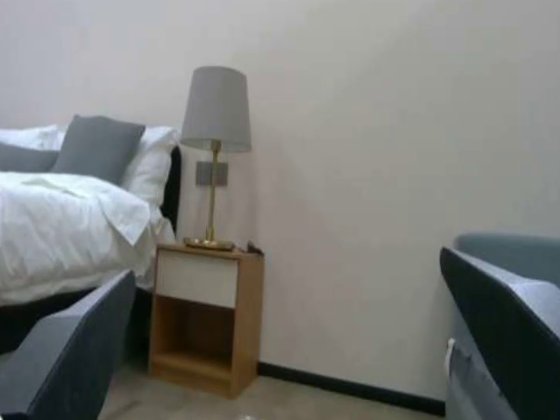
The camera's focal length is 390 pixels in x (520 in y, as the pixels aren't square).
Question: How long would a straight line from the spot at pixel <17, 58> to the spot at pixel <65, 293> be (meters)?
Answer: 1.70

Question: Estimate how far from the lens the spot at pixel <65, 293> is. Give it in meters.
Answer: 1.20

Question: Depth to the spot at pixel <175, 87>, please. Give it in meters.
Answer: 2.02

Question: Estimate the camera's range to the spot at pixel <325, 299>. Give it in meters.
Answer: 1.77

Question: Pick the farther one: the spot at pixel <85, 121> or the spot at pixel <17, 58>.
Answer: spot at pixel <17, 58>

